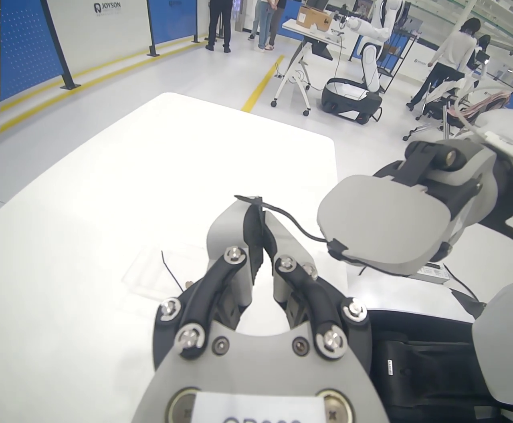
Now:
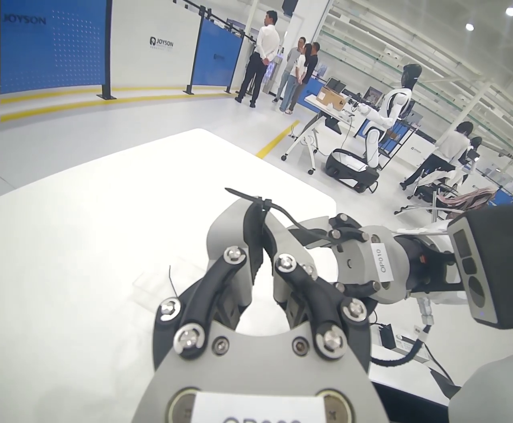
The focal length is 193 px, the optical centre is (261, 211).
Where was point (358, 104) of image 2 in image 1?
[346, 18]
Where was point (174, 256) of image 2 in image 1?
[165, 240]
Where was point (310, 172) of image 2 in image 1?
[305, 113]
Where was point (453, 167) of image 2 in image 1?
[462, 75]
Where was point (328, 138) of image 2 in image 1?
[319, 68]
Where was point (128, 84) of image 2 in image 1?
[89, 65]
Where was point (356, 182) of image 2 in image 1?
[357, 113]
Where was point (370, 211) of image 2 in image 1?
[377, 142]
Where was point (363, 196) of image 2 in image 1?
[367, 128]
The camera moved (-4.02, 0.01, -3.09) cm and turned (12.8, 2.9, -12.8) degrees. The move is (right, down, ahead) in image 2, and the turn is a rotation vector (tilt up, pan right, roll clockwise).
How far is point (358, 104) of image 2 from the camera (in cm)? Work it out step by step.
Match in image 1: (346, 18)
Lens distortion: too large to triangulate
Depth ≈ 205.1 cm
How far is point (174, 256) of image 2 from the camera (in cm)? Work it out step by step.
Match in image 1: (165, 240)
Lens distortion: small
With the camera's turn undone = (165, 240) rotated by (-12.8, -2.9, 12.8) degrees = (138, 262)
Parallax in x = 138 - 174 = -36 px
Pixels from centre = 138 - 261 = -123 px
Depth = (focal length · move right - pixels from centre · move ahead) / parallax = (193 · (-4.02) - (-123) · (-3.09)) / (-36) = (-775.86 - 380.07) / (-36) = -1155.93 / (-36) = 32.1 cm
